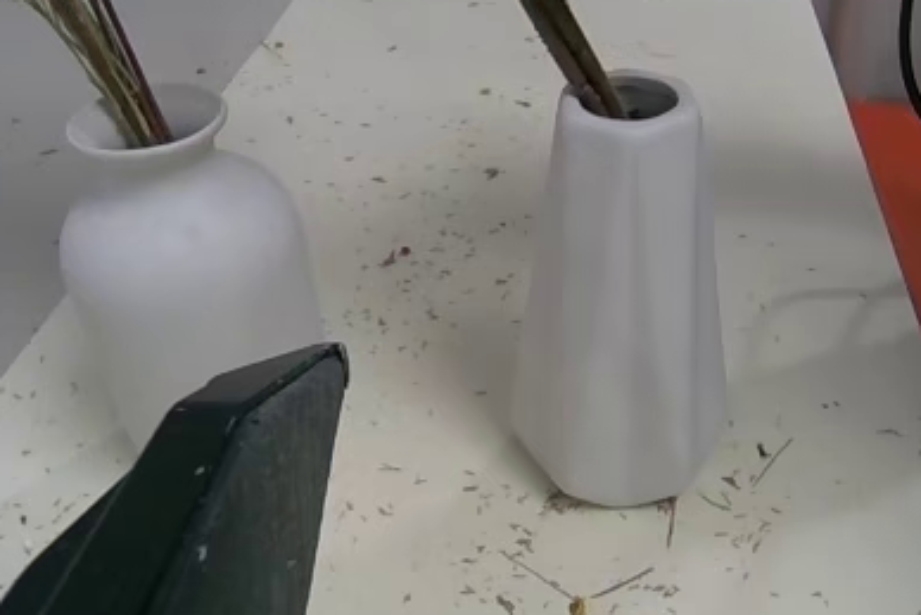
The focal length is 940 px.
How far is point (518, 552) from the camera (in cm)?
30.8
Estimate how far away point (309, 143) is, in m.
0.515
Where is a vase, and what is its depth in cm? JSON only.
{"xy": [186, 252], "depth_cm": 26.7}
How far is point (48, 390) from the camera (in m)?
0.368
